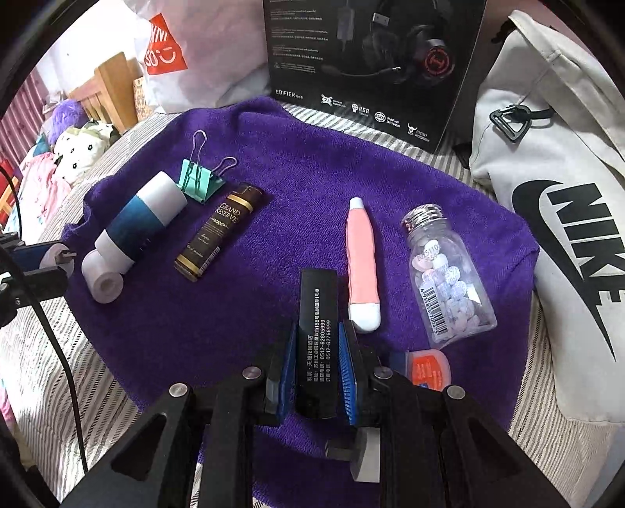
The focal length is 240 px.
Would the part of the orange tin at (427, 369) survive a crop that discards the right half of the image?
no
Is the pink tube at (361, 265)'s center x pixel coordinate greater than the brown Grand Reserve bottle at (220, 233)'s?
yes
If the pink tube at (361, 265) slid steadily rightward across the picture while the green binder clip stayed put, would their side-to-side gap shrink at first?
no
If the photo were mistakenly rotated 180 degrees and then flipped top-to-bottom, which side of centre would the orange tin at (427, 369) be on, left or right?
left
